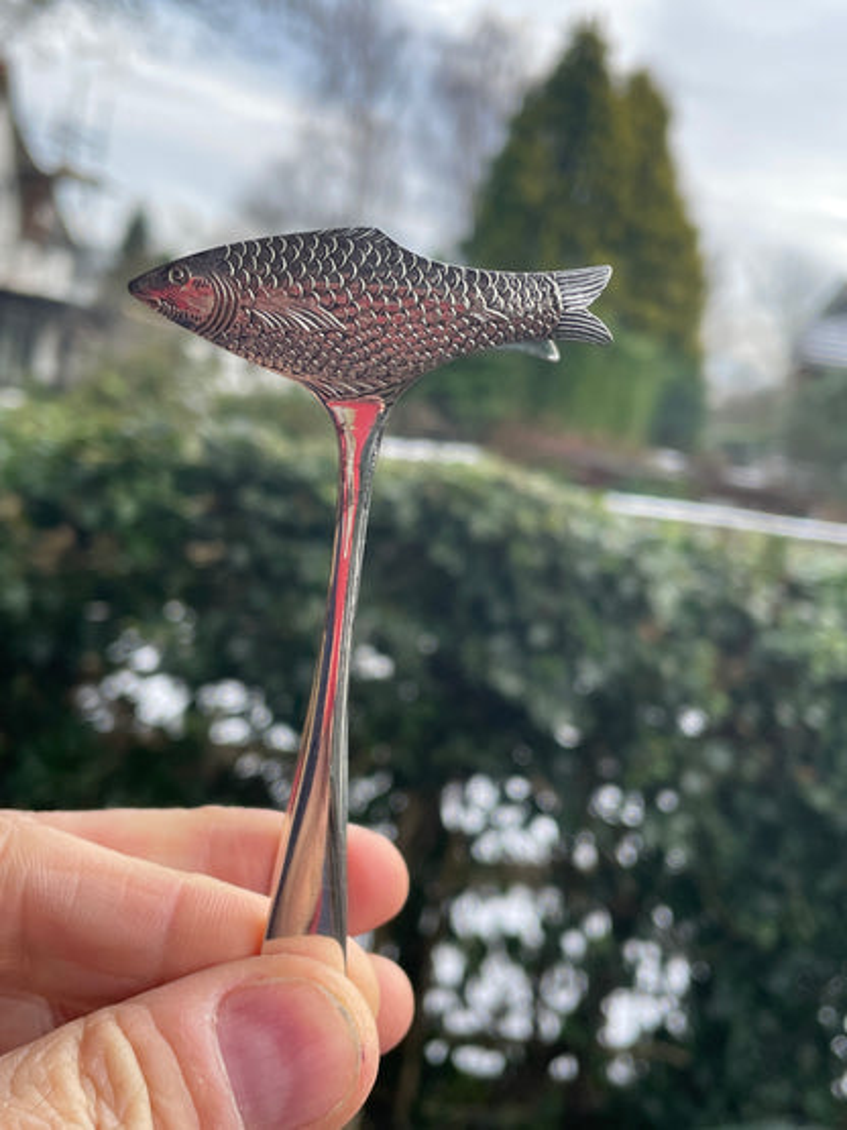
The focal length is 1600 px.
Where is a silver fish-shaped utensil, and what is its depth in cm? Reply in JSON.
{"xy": [357, 375], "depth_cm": 18.9}
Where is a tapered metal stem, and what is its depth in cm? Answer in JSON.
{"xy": [326, 705], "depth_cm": 19.3}
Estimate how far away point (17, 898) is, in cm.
22.8
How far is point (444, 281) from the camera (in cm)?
18.1
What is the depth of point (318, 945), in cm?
20.1
